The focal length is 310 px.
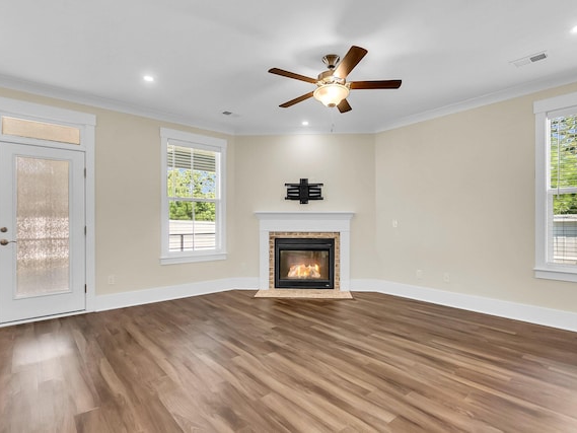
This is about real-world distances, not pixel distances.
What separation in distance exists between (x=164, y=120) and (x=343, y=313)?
3747mm

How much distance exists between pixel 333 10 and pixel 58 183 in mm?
3682

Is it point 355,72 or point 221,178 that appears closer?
point 355,72

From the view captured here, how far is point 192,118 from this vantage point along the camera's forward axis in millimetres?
4832

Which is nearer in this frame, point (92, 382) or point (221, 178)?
point (92, 382)

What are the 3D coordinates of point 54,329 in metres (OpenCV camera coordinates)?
(-2.54, 1.22, 3.43)

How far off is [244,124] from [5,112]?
2.91 metres

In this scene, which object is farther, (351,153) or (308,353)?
(351,153)

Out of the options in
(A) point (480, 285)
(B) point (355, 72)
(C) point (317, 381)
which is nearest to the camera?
(C) point (317, 381)

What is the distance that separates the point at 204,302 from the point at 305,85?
3.21 m

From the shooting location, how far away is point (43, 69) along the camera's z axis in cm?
328

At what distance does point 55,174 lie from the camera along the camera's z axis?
12.6 feet

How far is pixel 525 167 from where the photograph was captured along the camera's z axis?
3.60 m

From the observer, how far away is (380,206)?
512 cm

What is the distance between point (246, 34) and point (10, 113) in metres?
2.96

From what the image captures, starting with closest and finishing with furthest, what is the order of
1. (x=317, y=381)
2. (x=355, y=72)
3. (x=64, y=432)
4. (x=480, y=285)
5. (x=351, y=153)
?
(x=64, y=432)
(x=317, y=381)
(x=355, y=72)
(x=480, y=285)
(x=351, y=153)

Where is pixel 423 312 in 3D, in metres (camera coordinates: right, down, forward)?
(1.73, 1.23, 3.92)

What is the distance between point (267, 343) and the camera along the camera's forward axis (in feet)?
9.72

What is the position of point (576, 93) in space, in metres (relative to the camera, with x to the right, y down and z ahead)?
(3.08, -1.31, 3.24)

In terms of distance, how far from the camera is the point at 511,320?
357 cm

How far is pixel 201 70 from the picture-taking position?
327 cm

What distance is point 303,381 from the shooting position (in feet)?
7.39

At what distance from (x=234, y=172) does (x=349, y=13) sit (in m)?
3.48
